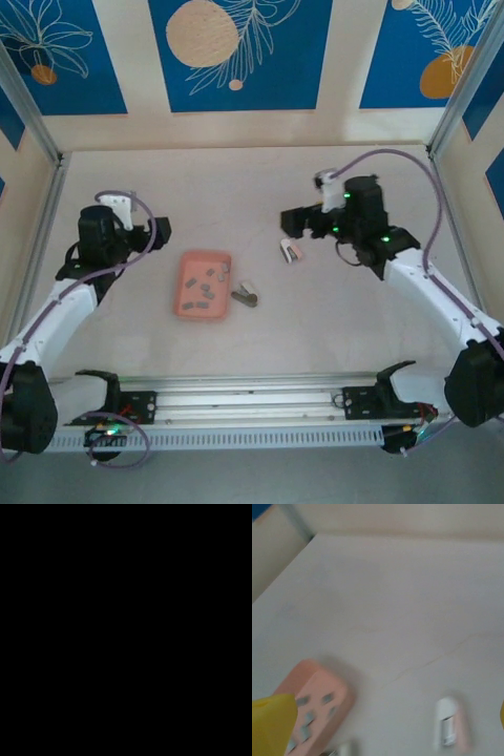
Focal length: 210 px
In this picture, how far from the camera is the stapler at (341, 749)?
31.3 cm
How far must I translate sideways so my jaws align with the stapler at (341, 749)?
left: 8.5 cm
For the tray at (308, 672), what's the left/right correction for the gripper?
left: 18.1 cm
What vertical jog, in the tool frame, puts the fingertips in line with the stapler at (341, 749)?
down: 23.1 cm
